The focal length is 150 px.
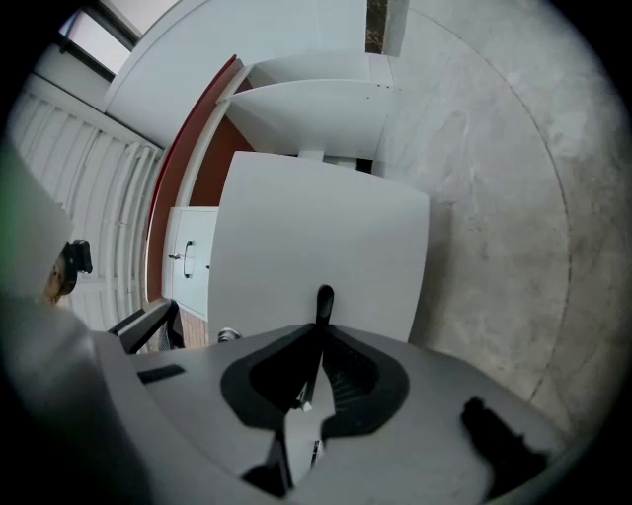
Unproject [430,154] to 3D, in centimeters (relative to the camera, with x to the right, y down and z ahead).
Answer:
(17.0, -15.2, 17.5)

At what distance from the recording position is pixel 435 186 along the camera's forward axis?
0.545 ft

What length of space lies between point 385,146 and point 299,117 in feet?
1.286

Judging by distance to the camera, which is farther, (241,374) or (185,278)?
(185,278)

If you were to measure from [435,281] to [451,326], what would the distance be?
0.059 m

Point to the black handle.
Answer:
(325, 299)

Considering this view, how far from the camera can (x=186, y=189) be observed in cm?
39.8

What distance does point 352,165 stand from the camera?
0.831 metres

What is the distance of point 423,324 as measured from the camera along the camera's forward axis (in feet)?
0.531

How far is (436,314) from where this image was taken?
0.138 meters

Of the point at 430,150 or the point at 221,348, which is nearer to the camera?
the point at 221,348

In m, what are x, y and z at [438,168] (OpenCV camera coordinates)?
(0.162, -0.115, 0.155)

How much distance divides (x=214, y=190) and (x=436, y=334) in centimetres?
84.1

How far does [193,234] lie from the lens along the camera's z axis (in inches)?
14.34

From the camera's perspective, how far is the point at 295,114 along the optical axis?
50.8 centimetres

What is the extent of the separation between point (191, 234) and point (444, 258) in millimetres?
578

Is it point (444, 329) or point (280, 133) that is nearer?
point (444, 329)

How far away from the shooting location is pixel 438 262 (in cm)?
15.3
